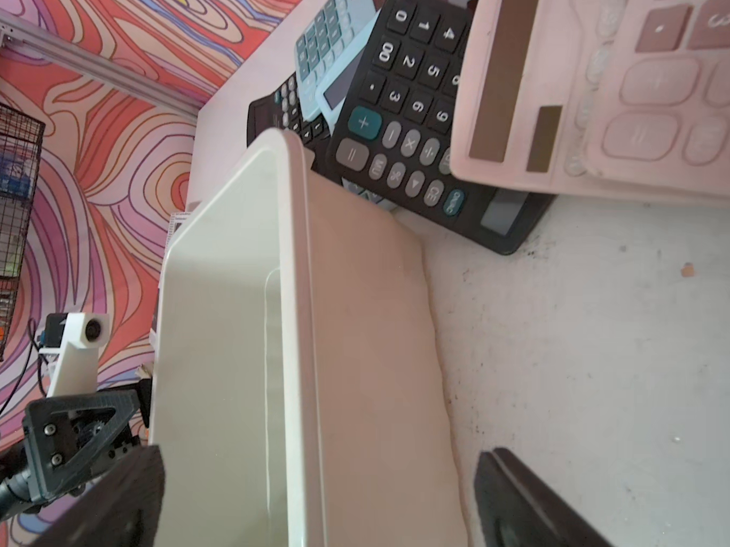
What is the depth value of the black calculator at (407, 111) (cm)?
24.4 centimetres
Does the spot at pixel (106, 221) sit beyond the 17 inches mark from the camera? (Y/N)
Y
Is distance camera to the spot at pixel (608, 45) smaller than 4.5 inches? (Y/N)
N
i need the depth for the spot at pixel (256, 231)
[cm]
27.3 centimetres
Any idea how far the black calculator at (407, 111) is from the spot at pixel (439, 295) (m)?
0.126 metres
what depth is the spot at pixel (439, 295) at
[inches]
11.0 inches
